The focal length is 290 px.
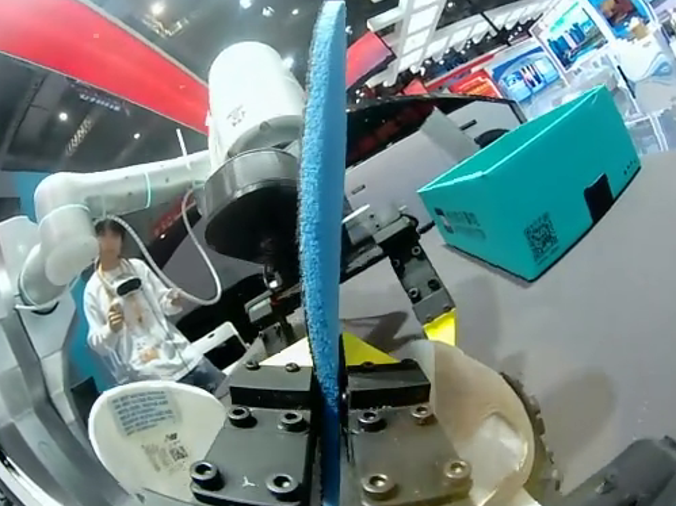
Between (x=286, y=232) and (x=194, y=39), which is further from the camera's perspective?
(x=194, y=39)

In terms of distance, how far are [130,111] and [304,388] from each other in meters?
6.339

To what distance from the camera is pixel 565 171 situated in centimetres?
25.1

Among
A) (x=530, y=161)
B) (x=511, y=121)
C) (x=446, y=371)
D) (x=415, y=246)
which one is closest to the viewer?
(x=446, y=371)

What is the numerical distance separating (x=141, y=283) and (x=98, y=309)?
0.298 metres

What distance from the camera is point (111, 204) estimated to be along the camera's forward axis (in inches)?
17.09

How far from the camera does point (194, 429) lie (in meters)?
0.115

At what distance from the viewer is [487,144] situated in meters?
2.284

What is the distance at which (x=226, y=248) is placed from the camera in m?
0.175

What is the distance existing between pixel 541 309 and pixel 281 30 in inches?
254.25

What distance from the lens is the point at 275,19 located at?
4.252 metres

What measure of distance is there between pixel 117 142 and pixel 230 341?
5079 mm

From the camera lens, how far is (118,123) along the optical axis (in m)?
4.020

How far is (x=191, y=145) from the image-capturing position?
5776mm

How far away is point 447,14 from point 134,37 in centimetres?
721.4

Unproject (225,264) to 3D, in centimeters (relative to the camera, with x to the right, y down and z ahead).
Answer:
(-111.1, 12.4, 270.0)

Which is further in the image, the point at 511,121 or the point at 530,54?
the point at 530,54

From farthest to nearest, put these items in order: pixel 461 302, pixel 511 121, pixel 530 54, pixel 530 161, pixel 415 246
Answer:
1. pixel 530 54
2. pixel 511 121
3. pixel 461 302
4. pixel 530 161
5. pixel 415 246

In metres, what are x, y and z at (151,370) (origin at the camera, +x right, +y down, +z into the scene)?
(-0.916, 0.602, 1.122)

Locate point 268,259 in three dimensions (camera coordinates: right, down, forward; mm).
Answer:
(-48, 4, 196)

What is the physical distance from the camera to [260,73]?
0.218m

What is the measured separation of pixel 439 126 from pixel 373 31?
21.685ft

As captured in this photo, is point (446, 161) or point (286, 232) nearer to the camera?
point (286, 232)
